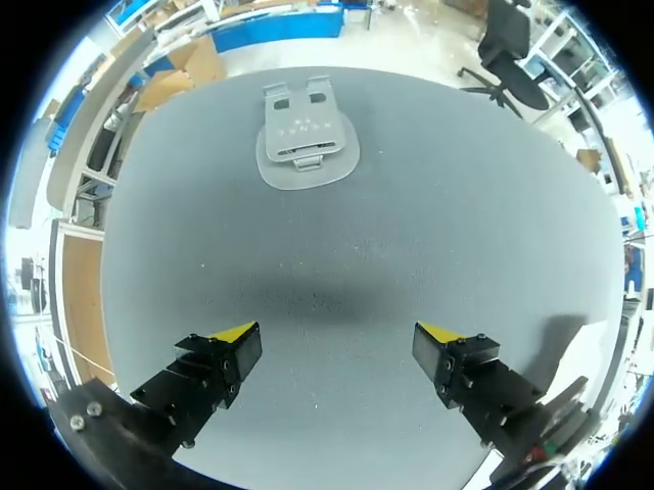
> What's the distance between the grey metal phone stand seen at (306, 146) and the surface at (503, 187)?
Roughly 19.5 cm.
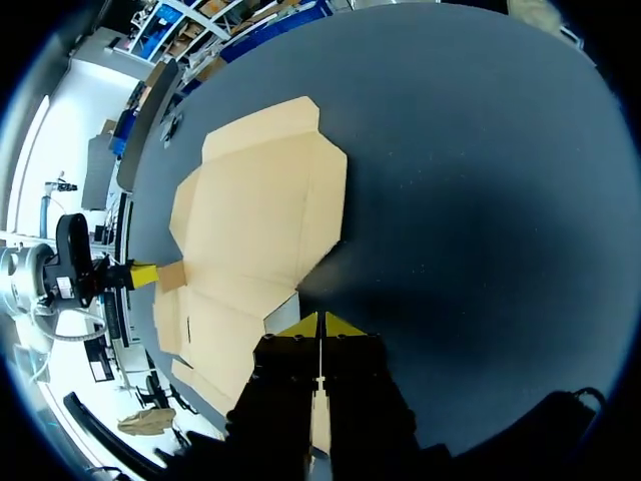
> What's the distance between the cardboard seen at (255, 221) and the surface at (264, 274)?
Roughly 5.0 cm.
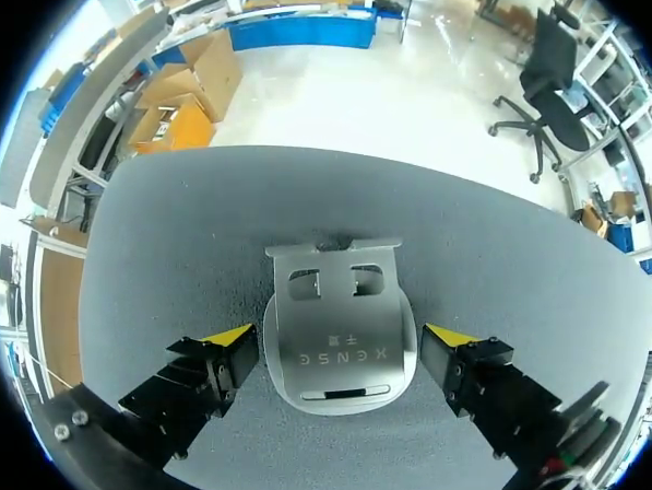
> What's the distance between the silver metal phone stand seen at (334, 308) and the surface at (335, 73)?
Roughly 150.6 cm.
